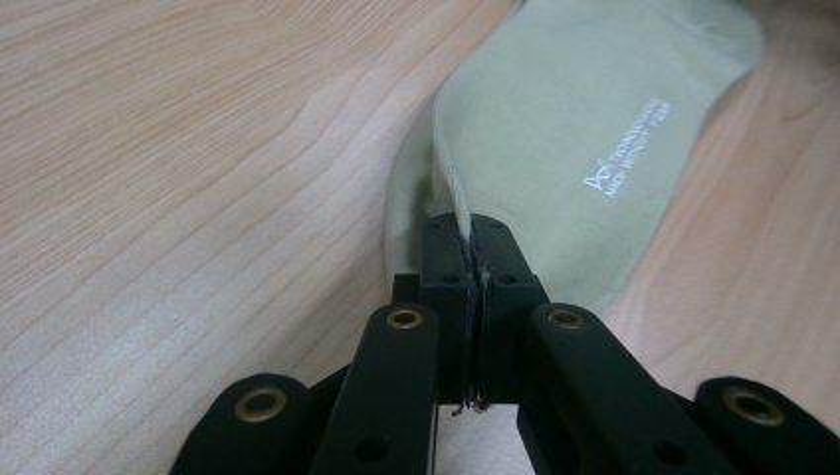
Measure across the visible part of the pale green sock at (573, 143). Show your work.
True span ~ 8.1 cm
Endpoints: (453, 72), (668, 199)
Apparent span = sqrt((668 - 453)**2 + (199 - 72)**2) = 250 px
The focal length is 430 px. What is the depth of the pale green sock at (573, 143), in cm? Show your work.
Distance = focal length * true span / apparent span = 430 * 8.1 / 250 = 13.9 cm
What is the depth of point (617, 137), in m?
0.143
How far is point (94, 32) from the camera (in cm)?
13.6
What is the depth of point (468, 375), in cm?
8.2
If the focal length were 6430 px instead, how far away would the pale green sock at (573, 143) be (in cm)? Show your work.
Distance = focal length * true span / apparent span = 6430 * 8.1 / 250 = 208.3 cm
